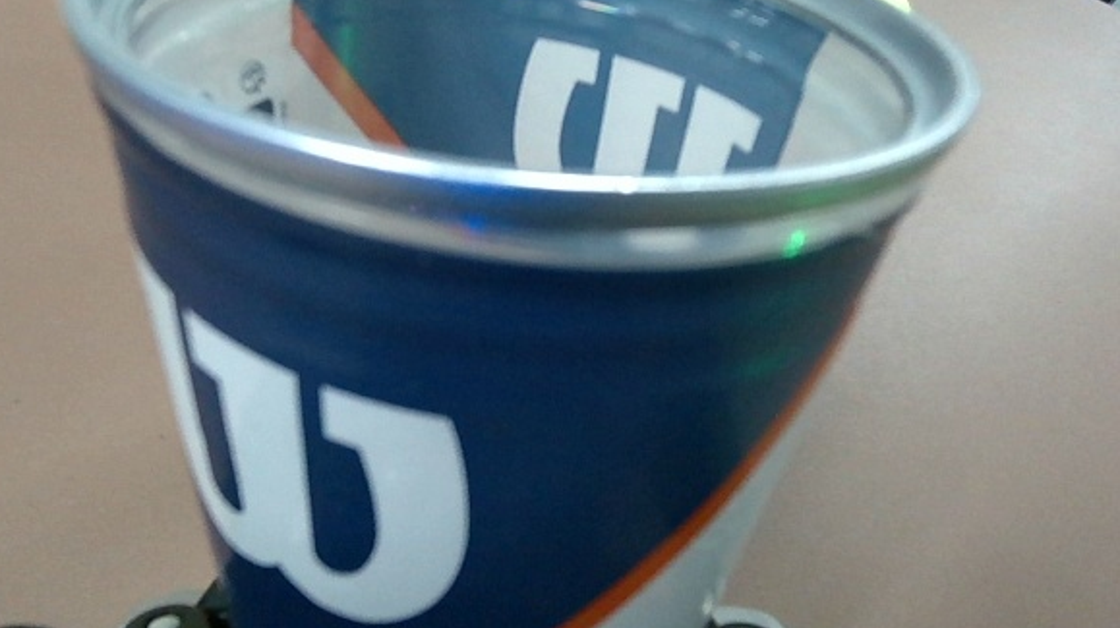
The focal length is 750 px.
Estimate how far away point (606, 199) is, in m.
0.062
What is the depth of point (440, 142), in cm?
14.6
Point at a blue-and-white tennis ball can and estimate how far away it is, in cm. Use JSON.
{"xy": [521, 192], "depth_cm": 6.2}
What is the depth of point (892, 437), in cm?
31.5
